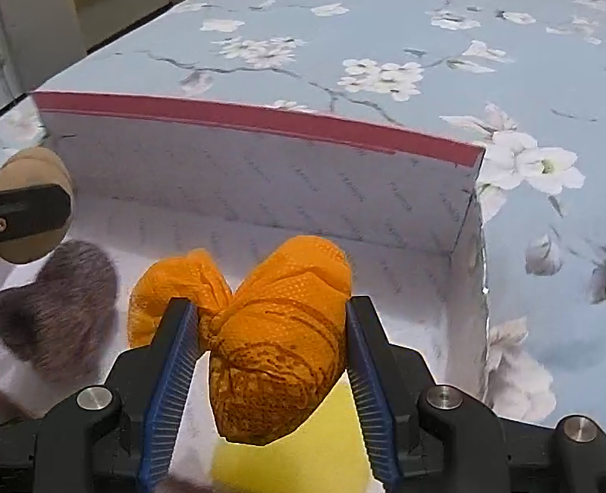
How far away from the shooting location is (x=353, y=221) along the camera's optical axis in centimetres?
27.1

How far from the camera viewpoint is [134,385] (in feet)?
0.267

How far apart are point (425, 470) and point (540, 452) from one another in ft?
0.074

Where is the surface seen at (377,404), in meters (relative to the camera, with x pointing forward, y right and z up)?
(0.082, 0.014, -0.029)

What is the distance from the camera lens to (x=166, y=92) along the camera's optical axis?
1.458ft

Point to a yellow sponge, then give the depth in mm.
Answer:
(288,462), 178 mm

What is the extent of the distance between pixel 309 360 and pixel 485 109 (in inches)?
14.48

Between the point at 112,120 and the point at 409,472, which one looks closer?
the point at 409,472

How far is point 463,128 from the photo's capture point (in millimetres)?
372

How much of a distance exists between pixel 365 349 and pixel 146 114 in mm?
206

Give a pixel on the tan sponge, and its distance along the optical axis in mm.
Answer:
[29, 166], 170 mm

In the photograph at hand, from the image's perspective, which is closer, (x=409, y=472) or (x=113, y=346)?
(x=409, y=472)

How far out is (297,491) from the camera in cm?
17.1

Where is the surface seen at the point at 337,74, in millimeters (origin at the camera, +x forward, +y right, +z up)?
(454, 36, 174)

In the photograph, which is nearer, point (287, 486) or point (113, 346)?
point (287, 486)

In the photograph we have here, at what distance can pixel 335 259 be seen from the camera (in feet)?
0.435

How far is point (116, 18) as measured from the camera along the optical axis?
1759 mm

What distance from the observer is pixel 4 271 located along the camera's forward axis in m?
0.260

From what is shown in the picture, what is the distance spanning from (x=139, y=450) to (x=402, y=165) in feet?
0.615
